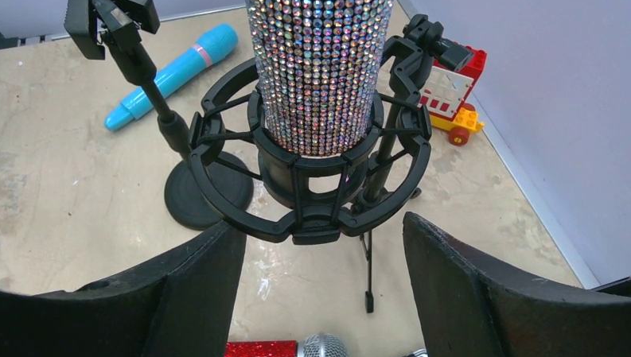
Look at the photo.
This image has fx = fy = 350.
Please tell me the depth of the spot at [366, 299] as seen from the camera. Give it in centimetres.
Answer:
38.4 centimetres
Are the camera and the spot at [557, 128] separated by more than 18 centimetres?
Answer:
Yes
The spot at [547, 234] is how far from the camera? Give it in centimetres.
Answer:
42.6 centimetres
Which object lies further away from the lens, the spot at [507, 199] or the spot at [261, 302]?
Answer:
The spot at [507, 199]
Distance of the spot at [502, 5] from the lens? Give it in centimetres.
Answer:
46.3 centimetres
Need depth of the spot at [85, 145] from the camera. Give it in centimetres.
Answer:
48.0 centimetres
